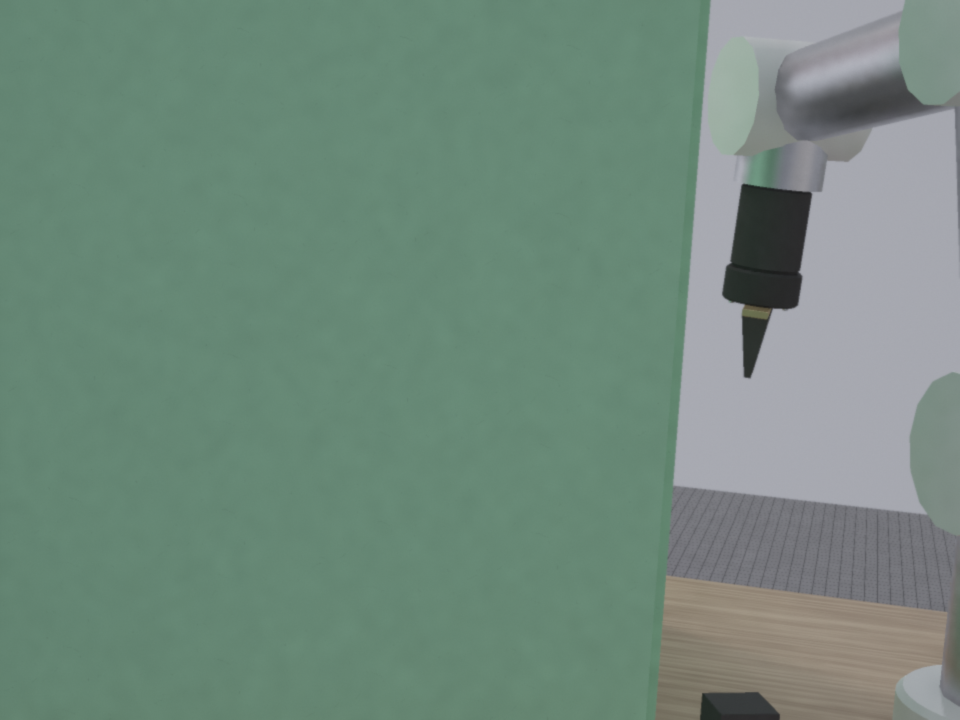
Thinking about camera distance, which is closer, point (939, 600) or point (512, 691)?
point (512, 691)

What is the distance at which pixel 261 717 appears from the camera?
803 mm

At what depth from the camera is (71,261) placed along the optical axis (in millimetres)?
775

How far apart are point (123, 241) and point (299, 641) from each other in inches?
9.44

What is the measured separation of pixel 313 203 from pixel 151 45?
0.119 m

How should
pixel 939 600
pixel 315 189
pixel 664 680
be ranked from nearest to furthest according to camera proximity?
pixel 315 189 → pixel 664 680 → pixel 939 600

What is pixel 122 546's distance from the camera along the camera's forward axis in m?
0.795

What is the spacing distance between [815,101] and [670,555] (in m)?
3.660

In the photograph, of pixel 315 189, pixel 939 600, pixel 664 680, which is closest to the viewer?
pixel 315 189

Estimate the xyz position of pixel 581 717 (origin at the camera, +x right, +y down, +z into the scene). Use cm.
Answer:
(5.6, 19.7, 78.8)

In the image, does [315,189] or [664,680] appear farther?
[664,680]

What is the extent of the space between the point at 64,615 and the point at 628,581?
12.44 inches

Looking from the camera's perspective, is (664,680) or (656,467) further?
(664,680)

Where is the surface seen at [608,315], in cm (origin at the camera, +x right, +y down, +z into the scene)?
(6.8, -2.3, 75.6)

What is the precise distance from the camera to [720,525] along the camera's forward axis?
5030 millimetres

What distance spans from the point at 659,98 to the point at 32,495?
40.5cm

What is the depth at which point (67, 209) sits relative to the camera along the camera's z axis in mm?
772

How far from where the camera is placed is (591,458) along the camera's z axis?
0.767 metres

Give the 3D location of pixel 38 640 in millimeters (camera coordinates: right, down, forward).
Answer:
(-249, 158, 807)

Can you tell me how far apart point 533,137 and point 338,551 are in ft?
0.814

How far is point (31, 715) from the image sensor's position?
2.670ft

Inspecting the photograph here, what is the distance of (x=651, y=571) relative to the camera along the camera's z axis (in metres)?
0.773

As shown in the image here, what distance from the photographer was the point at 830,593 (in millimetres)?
4292
